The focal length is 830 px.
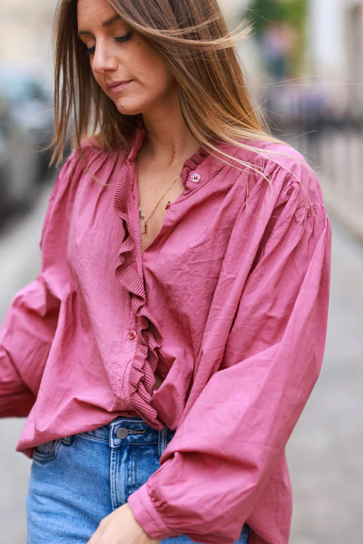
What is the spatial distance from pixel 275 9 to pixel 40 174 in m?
35.3

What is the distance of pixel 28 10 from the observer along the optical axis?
134 feet

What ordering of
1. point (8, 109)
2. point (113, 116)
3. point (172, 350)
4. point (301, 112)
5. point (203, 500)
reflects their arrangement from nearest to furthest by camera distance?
point (203, 500) → point (172, 350) → point (113, 116) → point (8, 109) → point (301, 112)

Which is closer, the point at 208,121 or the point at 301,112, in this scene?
the point at 208,121

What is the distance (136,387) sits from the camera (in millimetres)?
1576

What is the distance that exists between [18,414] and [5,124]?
8.89 meters

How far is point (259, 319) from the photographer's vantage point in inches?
57.7

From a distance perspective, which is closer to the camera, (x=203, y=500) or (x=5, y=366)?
(x=203, y=500)

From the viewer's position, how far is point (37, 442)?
172 cm

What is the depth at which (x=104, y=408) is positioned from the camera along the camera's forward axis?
1.62 meters

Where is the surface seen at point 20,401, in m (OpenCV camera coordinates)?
(-0.39, 0.31, 2.01)

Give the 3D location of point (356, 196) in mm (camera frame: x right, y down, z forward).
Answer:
(2485, -1066, 11819)

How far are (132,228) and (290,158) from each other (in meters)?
0.34

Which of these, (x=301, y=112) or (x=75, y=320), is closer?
(x=75, y=320)

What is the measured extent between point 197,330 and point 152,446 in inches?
10.1

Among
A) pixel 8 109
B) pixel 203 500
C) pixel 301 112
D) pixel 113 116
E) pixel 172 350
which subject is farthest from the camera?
pixel 301 112

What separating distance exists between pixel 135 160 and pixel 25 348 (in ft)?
1.69

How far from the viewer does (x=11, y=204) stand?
1058 cm

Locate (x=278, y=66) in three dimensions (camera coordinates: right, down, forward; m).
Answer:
(4.44, -9.38, 38.05)

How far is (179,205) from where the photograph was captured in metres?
1.58

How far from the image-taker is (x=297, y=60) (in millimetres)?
42924

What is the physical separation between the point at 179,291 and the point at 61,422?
0.37 m

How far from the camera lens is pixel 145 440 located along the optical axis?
5.34 ft
